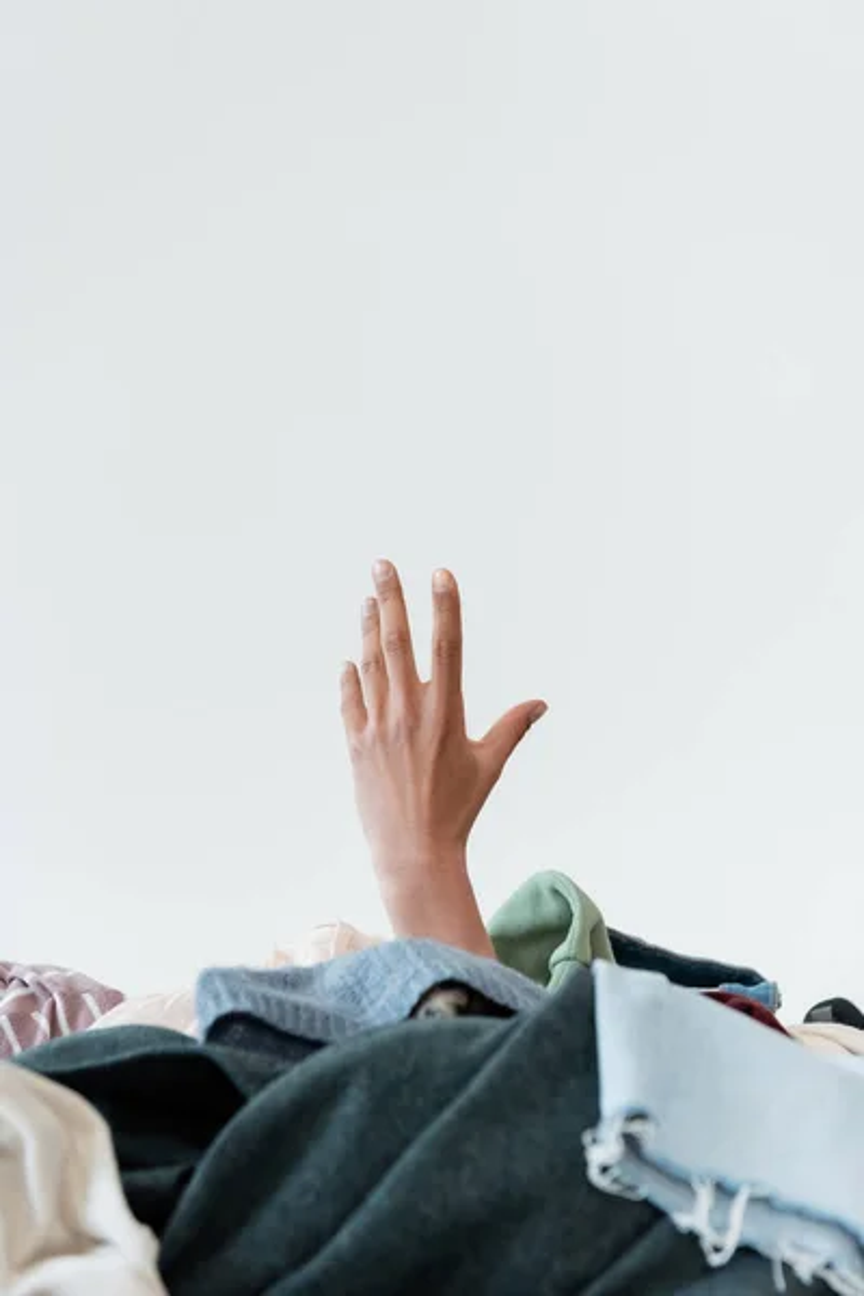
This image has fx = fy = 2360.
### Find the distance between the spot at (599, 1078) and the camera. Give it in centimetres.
roughly 125.9 cm

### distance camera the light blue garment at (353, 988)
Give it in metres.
roughly 1.414 m

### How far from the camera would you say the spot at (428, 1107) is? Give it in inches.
roughly 49.6 in

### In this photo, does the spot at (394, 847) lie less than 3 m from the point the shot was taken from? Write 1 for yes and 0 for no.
1

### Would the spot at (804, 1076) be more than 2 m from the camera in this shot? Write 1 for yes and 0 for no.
0

